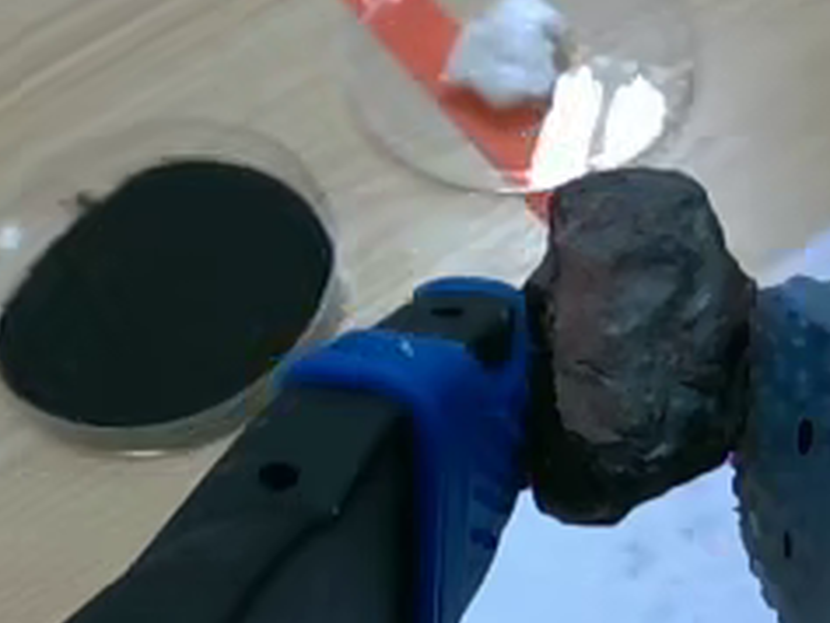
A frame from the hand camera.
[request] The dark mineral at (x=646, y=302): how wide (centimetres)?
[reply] 2.1 centimetres.
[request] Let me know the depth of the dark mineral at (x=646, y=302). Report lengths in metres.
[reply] 0.126 metres.
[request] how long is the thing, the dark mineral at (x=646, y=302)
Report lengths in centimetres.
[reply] 3.1 centimetres.
